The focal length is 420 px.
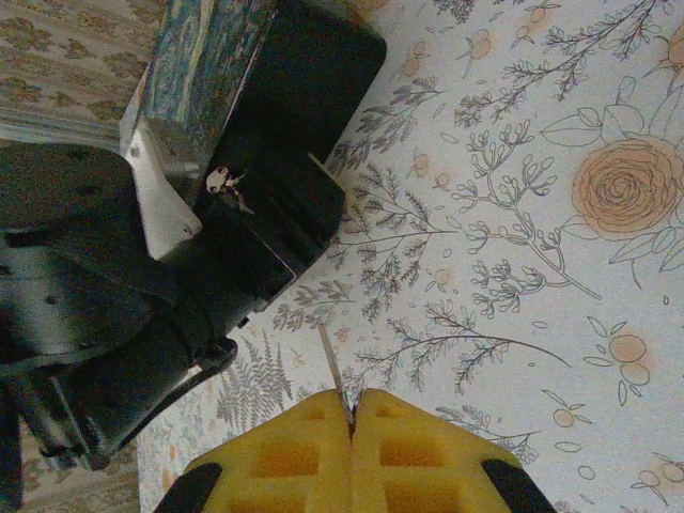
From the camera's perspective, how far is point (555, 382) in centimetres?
18.7

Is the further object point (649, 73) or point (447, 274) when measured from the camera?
point (447, 274)

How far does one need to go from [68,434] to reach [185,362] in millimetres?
52

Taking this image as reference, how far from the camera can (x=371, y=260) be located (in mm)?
278

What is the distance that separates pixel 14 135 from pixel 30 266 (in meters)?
0.845

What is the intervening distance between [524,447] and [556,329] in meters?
0.060

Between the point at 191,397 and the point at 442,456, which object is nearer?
the point at 442,456

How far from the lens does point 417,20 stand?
0.251 m

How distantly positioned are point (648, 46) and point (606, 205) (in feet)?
0.208

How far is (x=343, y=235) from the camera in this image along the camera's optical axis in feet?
0.985

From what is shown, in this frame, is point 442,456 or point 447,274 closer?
point 442,456

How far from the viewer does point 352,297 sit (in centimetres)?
29.2

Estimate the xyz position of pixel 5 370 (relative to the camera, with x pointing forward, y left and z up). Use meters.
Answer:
(0.143, 0.117, -0.040)

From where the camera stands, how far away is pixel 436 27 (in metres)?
0.240

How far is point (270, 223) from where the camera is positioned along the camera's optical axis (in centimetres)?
23.1

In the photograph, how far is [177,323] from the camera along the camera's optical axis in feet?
0.637

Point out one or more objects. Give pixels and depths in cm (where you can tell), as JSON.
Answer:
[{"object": "padlock", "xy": [222, 182], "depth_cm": 23.7}, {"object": "key", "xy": [331, 366]}]

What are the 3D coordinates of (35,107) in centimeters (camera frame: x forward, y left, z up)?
(75.4, 56.6, 27.2)
